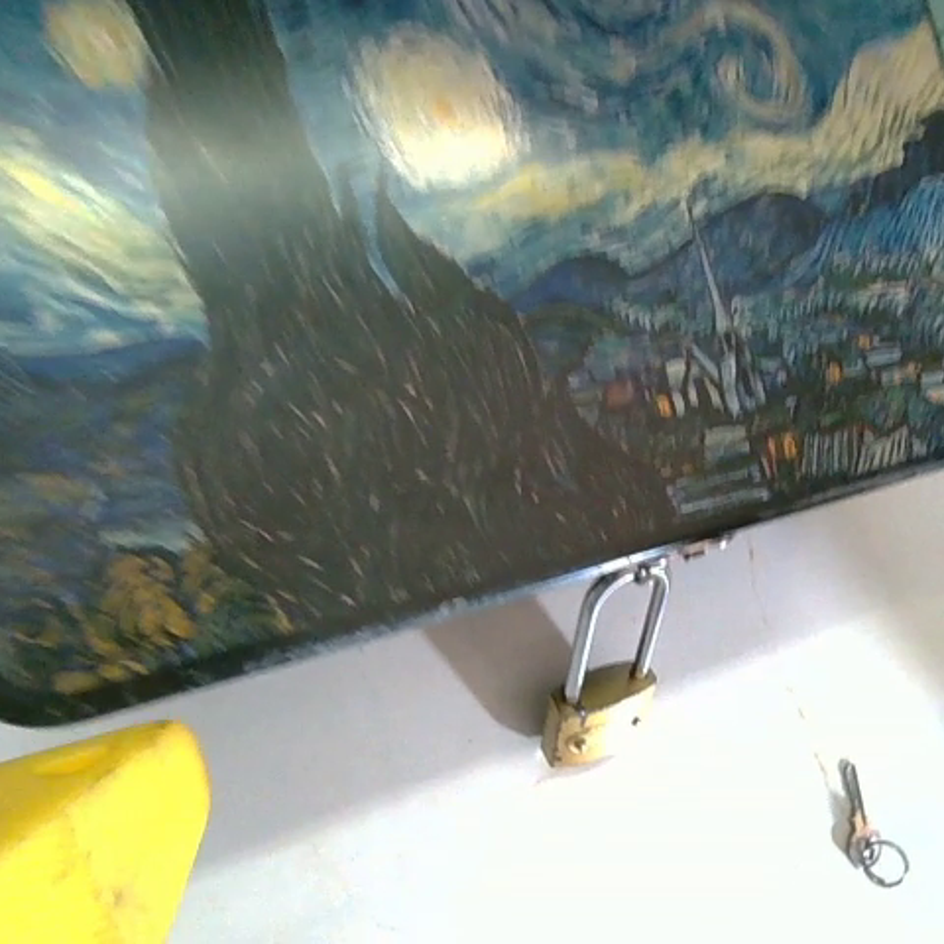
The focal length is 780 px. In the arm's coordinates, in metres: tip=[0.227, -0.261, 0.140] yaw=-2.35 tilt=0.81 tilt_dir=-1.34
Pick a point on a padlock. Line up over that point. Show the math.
Padlock: at (604, 697)
Where the gripper would land: (359, 697)
Error right in the image ≈ 0.059 m
Error up in the image ≈ -0.001 m
Image right, in the arm's axes = (cos(yaw), sin(yaw)) = (cos(-2.35), sin(-2.35)) = (-0.703, -0.711)
Image up, in the arm's axes = (-sin(yaw), cos(yaw)) = (0.711, -0.703)
Move = error right × image right + error up × image up = 0.059 × (-0.703, -0.711) + (-0.001) × (0.711, -0.703) = (-0.042, -0.041) m
Target = tip + move = (0.227, -0.261) + (-0.042, -0.041) = (0.185, -0.302) m
Distance to move = √((-0.042)² + (-0.041)²) = 0.059 m
Lined up already (within 0.02 m)? 0.059 ≥ 0.02, so no
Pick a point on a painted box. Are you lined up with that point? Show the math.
Painted box: at (439, 335)
Where the gripper would land: (359, 697)
Error right in the image ≈ -0.008 m, ignoring height (the point only appears right of the landing spot because of the viewpoint)
Error up in the image ≈ 0.067 m
Image right, in the arm's axes = (cos(yaw), sin(yaw)) = (cos(-2.35), sin(-2.35)) = (-0.703, -0.711)
Image up, in the arm's axes = (-sin(yaw), cos(yaw)) = (0.711, -0.703)
Move = error right × image right + error up × image up = -0.008 × (-0.703, -0.711) + 0.067 × (0.711, -0.703) = (0.053, -0.041) m
Target = tip + move = (0.227, -0.261) + (0.053, -0.041) = (0.280, -0.302) m
Distance to move = √(0.053² + (-0.041)²) = 0.067 m
Lined up (within 0.02 m)? 0.067 ≥ 0.02, so no
